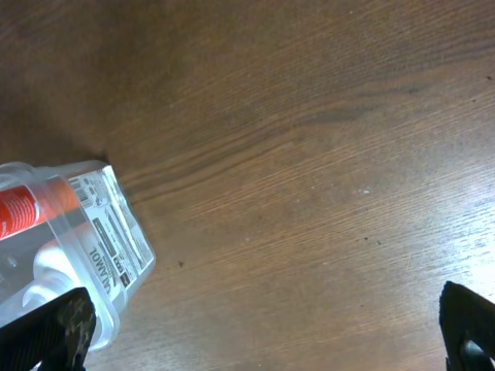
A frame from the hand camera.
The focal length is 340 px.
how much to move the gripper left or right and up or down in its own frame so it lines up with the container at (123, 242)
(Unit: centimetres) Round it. It's 11 centimetres left and 8 centimetres down in the gripper's frame.
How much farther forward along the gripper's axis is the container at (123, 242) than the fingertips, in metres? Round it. Looks like 0.15 metres.
